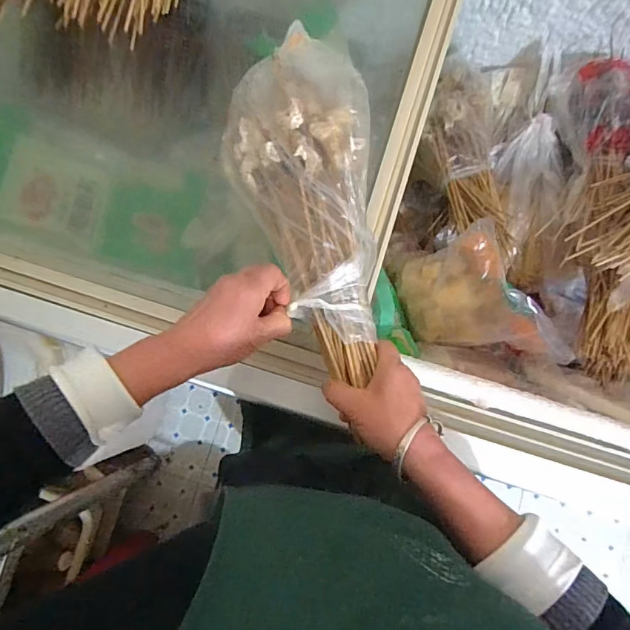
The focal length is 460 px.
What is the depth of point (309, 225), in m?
0.40
